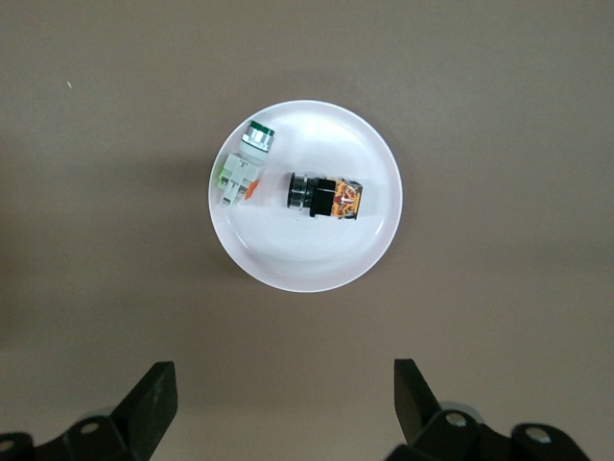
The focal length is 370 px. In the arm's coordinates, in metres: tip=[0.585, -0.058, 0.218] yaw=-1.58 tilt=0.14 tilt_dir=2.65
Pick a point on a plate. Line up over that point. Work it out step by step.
Plate: at (307, 261)
Where the gripper would land: (310, 239)
Offset right in the picture ≈ -0.003 m
Offset up in the picture ≈ -0.024 m
Picture right, in the arm's axes = (cos(yaw), sin(yaw)) = (cos(-1.58), sin(-1.58)) = (-0.009, -1.000)
Picture up, in the arm's axes = (-sin(yaw), cos(yaw)) = (1.000, -0.009)
Move = offset right * picture right + offset up * picture up = -0.003 * (-0.009, -1.000) + (-0.024) * (1.000, -0.009) = (-0.024, 0.003) m
New position = tip + move = (0.585, -0.058) + (-0.024, 0.003) = (0.561, -0.055) m
Distance to move = sqrt((-0.024)^2 + 0.003^2) = 0.024 m
Lined up already (within 0.02 m)? 0.024 >= 0.02, so no
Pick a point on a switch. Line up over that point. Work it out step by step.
Switch: at (245, 165)
Where the gripper would land: (310, 239)
Offset right in the picture ≈ -0.055 m
Offset up in the picture ≈ 0.076 m
Picture right, in the arm's axes = (cos(yaw), sin(yaw)) = (cos(-1.58), sin(-1.58)) = (-0.009, -1.000)
Picture up, in the arm's axes = (-sin(yaw), cos(yaw)) = (1.000, -0.009)
Move = offset right * picture right + offset up * picture up = -0.055 * (-0.009, -1.000) + 0.076 * (1.000, -0.009) = (0.076, 0.054) m
New position = tip + move = (0.585, -0.058) + (0.076, 0.054) = (0.661, -0.004) m
Distance to move = sqrt(0.076^2 + 0.054^2) = 0.093 m
Lined up already (within 0.02 m)? 0.093 >= 0.02, so no
